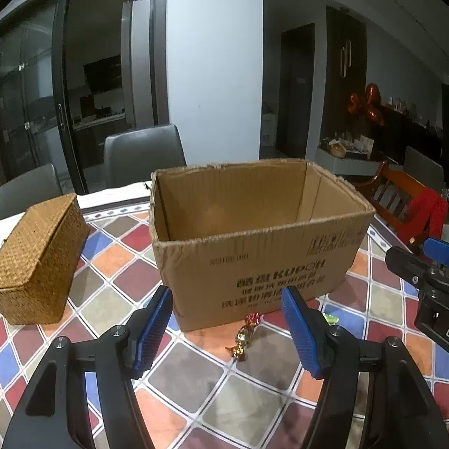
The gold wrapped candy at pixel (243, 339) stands 1.9 cm high.
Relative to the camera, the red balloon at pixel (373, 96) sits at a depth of 176.2 cm.
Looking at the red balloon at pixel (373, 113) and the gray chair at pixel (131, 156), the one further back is the red balloon.
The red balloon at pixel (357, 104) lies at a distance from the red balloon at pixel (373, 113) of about 22.1 cm.
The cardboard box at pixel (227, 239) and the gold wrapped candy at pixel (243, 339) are 13.4 cm apart.
